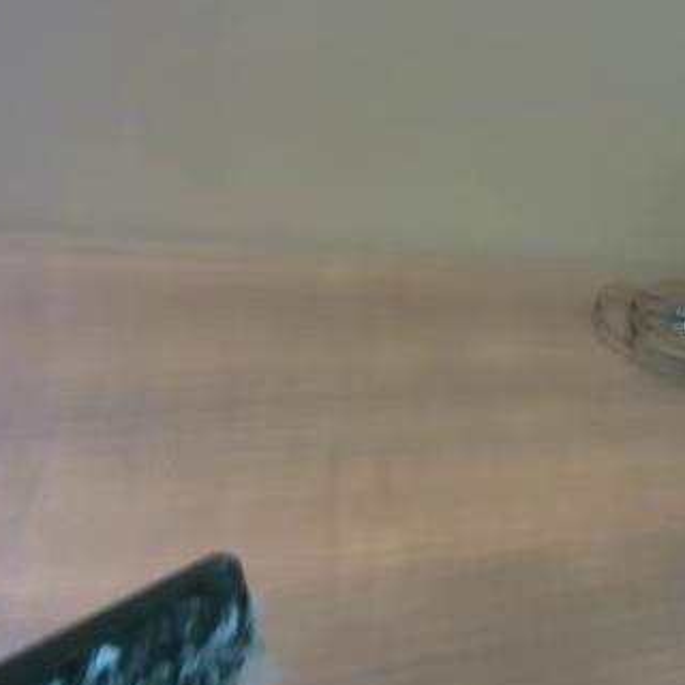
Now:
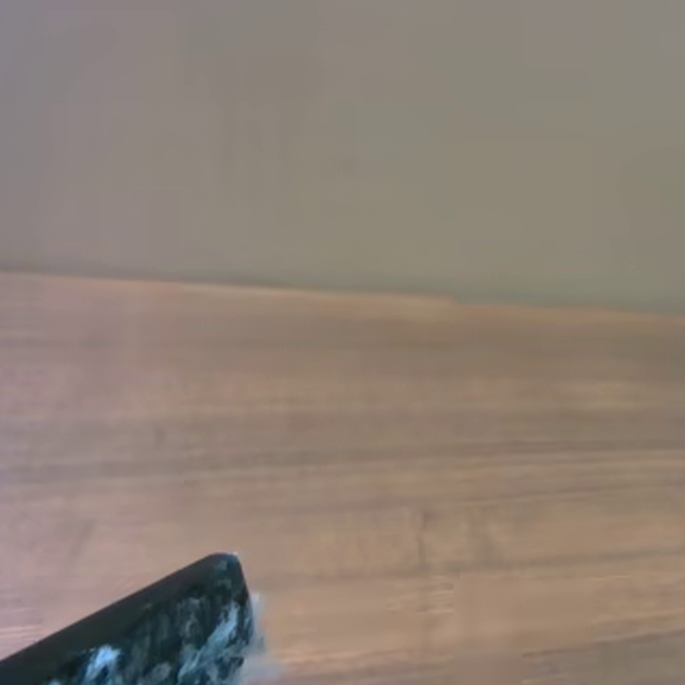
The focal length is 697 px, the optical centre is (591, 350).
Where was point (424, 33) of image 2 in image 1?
[330, 7]
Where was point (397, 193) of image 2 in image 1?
[307, 158]
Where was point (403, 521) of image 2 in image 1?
[314, 466]
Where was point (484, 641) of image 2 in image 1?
[382, 564]
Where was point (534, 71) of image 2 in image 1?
[437, 45]
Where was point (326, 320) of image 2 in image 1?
[241, 278]
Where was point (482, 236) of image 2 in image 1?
[391, 198]
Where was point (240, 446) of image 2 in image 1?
[164, 401]
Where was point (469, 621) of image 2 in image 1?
[370, 549]
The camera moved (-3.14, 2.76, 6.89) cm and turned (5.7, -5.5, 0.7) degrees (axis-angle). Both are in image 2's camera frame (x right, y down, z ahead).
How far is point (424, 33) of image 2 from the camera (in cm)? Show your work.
Same point in image 1: (330, 7)
Lens distortion: small
With the camera's turn undone = (330, 7) rotated by (-5.7, 5.5, -0.7) degrees = (409, 101)
Disparity in y = 101 - 33 = 68 px
Pixels from centre = 101 - 350 = -249 px
Depth = (focal length × move down - pixels from centre × move ahead) / disparity = (697 × 2.76 - (-249) × 6.89) / 68 = (1923.72 - (-1715.61)) / 68 = 3639.33 / 68 = 53.5 cm
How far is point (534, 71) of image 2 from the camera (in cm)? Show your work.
Same point in image 1: (437, 45)
Lens distortion: small
With the camera's turn undone = (437, 45) rotated by (-5.7, 5.5, -0.7) degrees = (507, 130)
Disparity in y = 130 - 71 = 59 px
Pixels from centre = 130 - 350 = -220 px
Depth = (focal length × move down - pixels from centre × move ahead) / disparity = (697 × 2.76 - (-220) × 6.89) / 59 = (1923.72 - (-1515.8)) / 59 = 3439.52 / 59 = 58.3 cm
